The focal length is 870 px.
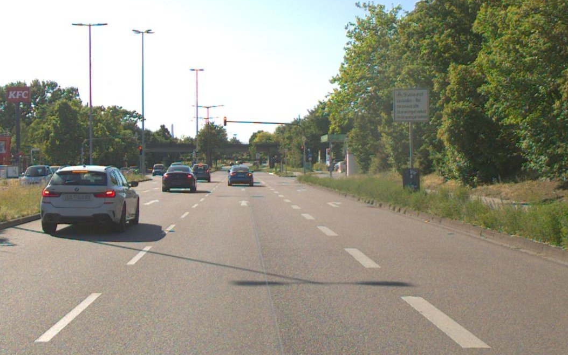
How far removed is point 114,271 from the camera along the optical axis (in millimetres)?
12346

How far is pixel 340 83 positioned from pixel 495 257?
2546 inches

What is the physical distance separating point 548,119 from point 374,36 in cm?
4438

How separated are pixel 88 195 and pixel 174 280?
7401mm

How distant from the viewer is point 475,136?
37195mm

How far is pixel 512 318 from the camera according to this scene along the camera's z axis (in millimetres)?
8850

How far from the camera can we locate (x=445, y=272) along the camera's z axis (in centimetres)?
1269

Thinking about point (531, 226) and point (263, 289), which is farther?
point (531, 226)

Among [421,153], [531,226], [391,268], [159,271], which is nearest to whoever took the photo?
[159,271]

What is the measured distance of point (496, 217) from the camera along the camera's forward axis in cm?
1958

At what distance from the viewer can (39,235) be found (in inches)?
708

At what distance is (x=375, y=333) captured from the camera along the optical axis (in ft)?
26.2

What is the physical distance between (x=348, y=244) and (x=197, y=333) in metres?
9.28

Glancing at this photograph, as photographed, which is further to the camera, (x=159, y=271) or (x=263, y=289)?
(x=159, y=271)

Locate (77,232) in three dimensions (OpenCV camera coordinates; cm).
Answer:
(-445, 114, 1865)

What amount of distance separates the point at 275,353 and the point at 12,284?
16.2 feet

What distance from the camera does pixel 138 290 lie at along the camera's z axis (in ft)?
34.2

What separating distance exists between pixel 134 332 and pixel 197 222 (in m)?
15.0

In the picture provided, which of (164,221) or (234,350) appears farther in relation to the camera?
(164,221)

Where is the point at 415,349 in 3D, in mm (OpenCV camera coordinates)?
(1100, 1371, 7341)

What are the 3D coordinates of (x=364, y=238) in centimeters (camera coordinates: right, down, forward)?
(168, 121, 1813)

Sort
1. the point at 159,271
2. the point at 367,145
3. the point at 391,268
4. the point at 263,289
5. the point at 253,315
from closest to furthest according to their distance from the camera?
the point at 253,315, the point at 263,289, the point at 159,271, the point at 391,268, the point at 367,145

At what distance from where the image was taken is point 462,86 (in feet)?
127
